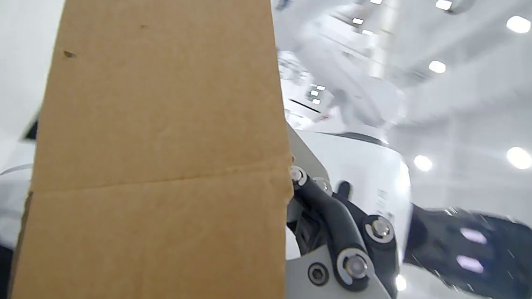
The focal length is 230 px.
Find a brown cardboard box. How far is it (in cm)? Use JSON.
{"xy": [155, 215], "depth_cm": 5.7}
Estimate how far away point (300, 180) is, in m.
0.091
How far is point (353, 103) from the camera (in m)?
0.506
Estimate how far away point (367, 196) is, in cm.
34.8
